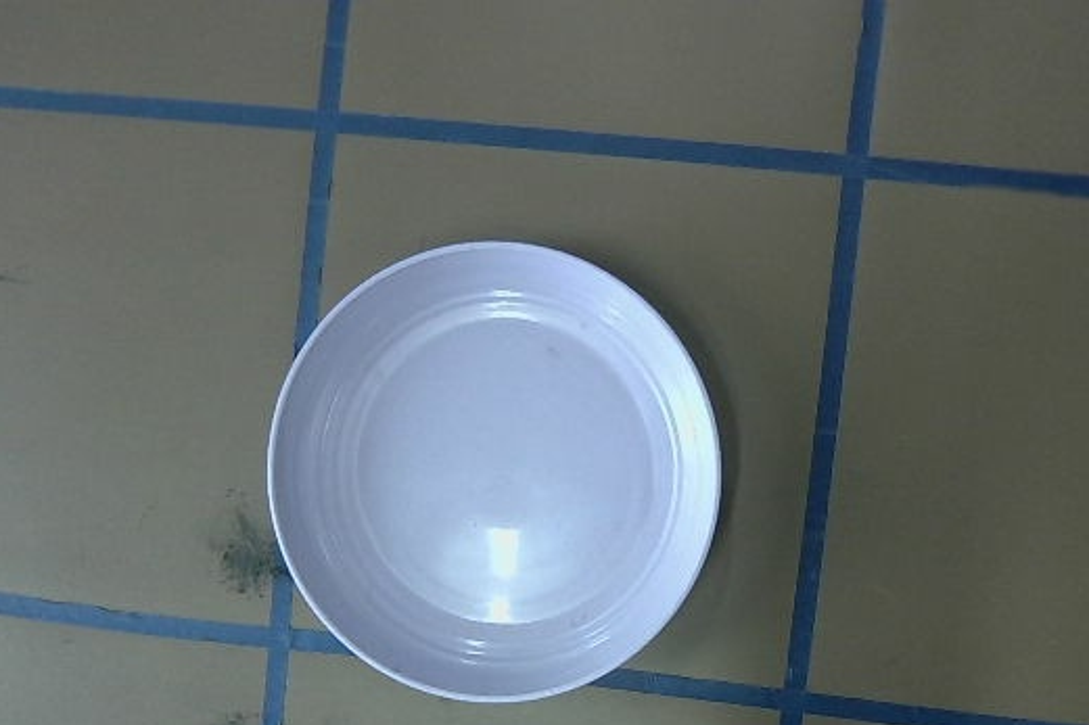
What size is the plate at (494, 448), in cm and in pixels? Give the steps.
Physical span ≈ 20.0 cm
Edges: (493, 243), (493, 700)
Apparent span = 700 - 243 = 457 px
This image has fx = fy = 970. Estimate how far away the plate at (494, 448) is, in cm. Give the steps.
Distance = focal length * physical span / apparent span = 970 * 20.0 / 457 = 42.5 cm
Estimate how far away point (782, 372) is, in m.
0.433
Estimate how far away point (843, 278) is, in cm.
42.9
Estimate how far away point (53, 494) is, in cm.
46.3
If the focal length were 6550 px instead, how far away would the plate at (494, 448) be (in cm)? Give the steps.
Distance = focal length * physical span / apparent span = 6550 * 20.0 / 457 = 286.7 cm
